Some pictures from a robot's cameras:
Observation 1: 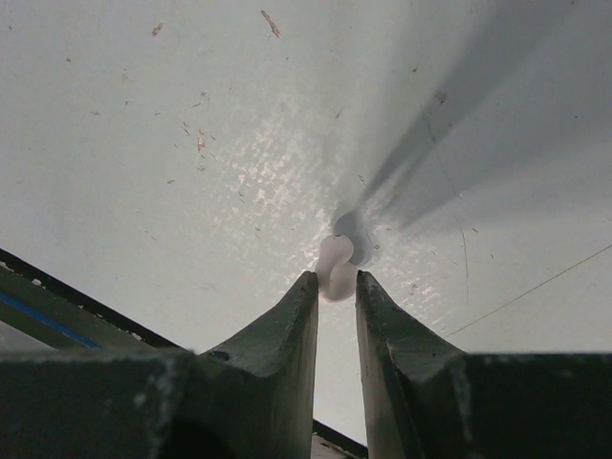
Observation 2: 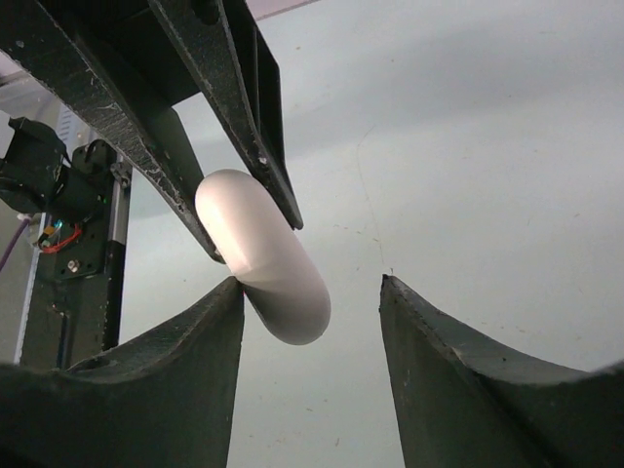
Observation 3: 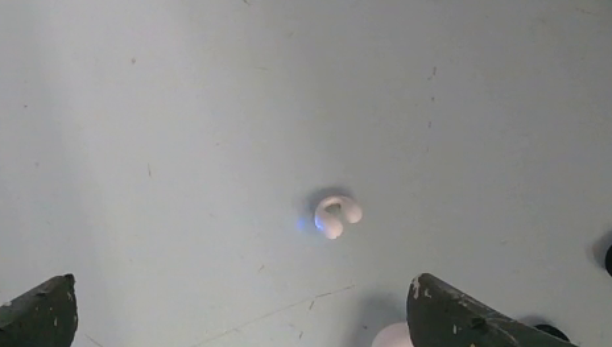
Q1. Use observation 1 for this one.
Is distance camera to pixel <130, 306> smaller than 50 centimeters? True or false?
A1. True

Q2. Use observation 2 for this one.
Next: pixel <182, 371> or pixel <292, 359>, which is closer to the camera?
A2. pixel <182, 371>

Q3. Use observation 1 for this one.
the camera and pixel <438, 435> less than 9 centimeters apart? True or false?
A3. True

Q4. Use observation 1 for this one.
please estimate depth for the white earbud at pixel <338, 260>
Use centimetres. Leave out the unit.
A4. 16.8

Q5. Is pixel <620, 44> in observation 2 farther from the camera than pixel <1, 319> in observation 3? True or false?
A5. True

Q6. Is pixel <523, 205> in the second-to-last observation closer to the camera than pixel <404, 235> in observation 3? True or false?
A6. False

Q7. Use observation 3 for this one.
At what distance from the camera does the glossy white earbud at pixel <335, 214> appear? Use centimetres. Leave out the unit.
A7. 34.4

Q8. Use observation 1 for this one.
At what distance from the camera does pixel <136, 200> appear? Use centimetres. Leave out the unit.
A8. 18.9

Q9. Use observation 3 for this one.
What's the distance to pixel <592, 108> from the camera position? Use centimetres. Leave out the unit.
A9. 36.0

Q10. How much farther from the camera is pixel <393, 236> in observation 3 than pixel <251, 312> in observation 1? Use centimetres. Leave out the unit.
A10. 12.3

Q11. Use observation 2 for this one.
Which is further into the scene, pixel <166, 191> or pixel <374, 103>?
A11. pixel <374, 103>

